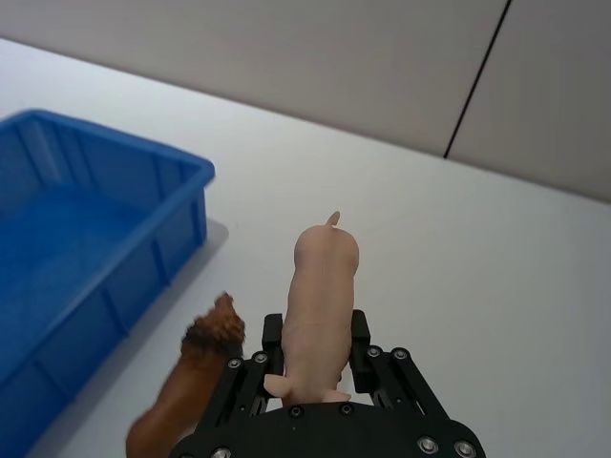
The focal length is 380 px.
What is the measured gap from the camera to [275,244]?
1.077 ft

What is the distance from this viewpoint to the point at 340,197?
0.39 meters

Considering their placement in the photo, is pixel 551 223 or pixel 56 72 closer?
pixel 551 223

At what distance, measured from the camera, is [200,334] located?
0.615 ft

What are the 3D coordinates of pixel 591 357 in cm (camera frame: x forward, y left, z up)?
(27.5, -21.2, -9.5)

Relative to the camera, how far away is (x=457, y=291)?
1.015 ft

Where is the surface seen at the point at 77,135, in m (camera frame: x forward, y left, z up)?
(0.303, 0.184, 0.076)

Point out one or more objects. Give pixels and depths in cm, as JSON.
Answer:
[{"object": "pale peach doll", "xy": [322, 305], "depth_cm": 15.4}]

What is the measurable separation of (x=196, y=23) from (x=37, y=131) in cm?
25.4

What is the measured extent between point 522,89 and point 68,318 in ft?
1.46

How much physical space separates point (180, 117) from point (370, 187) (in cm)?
25.3

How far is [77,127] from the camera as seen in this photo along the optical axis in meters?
0.30

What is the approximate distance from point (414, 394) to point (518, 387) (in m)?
0.17

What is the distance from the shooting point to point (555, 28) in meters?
0.35

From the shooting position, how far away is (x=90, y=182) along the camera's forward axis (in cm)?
33.6

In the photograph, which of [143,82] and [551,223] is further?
[143,82]

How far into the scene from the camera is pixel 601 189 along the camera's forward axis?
42.3 centimetres
